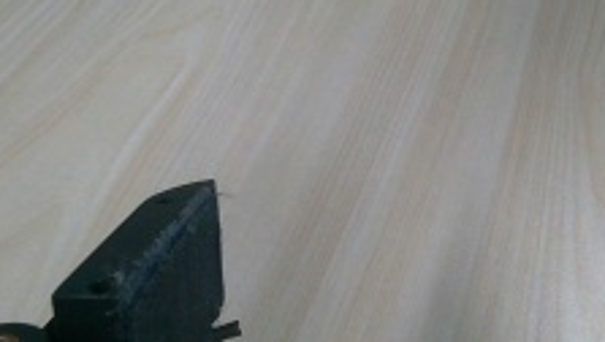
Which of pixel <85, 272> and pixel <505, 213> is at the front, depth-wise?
Pixel <85, 272>.
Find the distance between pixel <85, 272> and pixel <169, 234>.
Roughly 0.5 inches.
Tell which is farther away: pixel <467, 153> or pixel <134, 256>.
Pixel <467, 153>.
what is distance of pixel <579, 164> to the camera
Roughly 7.5 inches.
